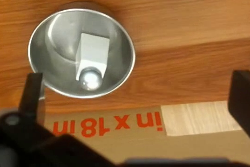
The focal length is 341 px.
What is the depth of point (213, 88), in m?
0.446
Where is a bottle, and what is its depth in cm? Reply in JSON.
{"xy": [92, 53], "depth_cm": 38.4}
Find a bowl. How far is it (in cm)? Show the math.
Pixel: (123, 59)
Opposite edges: (81, 8), (81, 98)
Size in pixels = 98 - 8 = 90 px
Real size ≈ 10.6 cm
Depth = focal length · real size / size in pixels = 341 · 10.6 / 90 = 40.2 cm
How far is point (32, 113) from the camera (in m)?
0.122
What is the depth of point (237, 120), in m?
0.155
